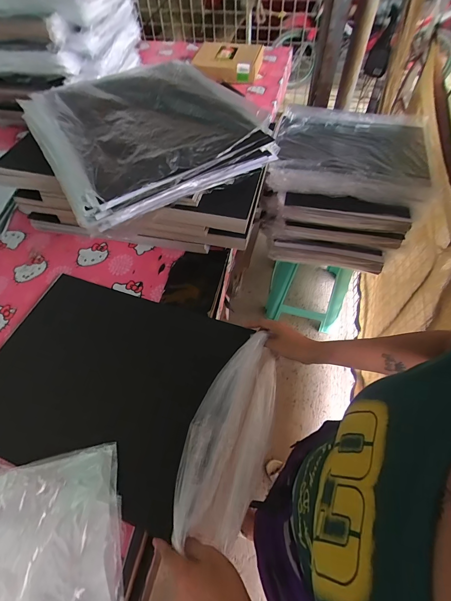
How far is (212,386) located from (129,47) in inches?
55.14

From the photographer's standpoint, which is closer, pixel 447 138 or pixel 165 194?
pixel 165 194

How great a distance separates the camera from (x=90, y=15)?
89.3cm

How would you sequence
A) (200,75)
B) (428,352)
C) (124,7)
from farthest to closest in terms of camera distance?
(124,7), (200,75), (428,352)

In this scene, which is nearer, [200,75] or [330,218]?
[200,75]

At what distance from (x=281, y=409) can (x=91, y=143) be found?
133.7 cm

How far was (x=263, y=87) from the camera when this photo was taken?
55.58 inches

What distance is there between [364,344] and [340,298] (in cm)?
108.2

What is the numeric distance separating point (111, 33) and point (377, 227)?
1.110 metres

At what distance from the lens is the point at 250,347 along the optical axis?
22.71 inches

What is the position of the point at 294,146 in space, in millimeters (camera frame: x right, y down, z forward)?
(258, -574, 1134)

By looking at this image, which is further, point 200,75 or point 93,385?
point 200,75

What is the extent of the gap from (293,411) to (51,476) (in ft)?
3.907

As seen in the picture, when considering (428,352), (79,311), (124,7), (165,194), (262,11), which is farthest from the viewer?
(262,11)

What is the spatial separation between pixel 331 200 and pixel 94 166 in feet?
2.461

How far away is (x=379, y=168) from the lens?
101.5cm

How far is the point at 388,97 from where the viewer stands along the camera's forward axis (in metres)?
1.969

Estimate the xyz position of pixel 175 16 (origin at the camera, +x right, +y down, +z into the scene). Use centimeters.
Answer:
(-27.0, -154.1, 165.2)

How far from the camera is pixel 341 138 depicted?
116.5 cm

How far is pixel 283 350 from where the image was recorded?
1.826ft

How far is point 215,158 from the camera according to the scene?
63.5 centimetres

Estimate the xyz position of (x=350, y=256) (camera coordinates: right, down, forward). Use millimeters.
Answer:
(452, -158, 1104)

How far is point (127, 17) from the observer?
43.71 inches
